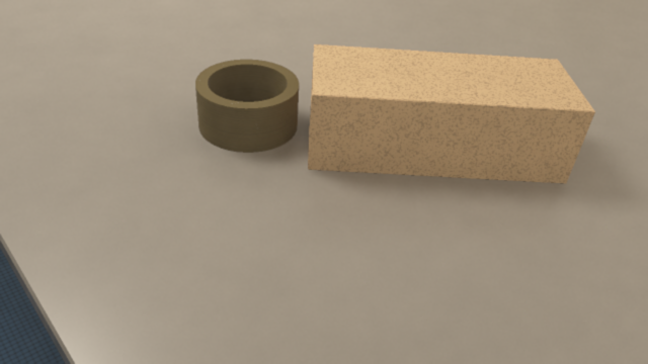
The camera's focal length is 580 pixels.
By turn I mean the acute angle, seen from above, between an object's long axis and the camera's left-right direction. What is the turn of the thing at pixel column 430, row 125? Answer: 0°.
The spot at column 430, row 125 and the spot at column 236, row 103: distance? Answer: 174 mm.
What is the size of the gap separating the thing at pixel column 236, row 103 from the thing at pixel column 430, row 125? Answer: 12 mm.
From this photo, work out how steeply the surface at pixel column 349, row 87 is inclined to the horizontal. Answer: 0°.
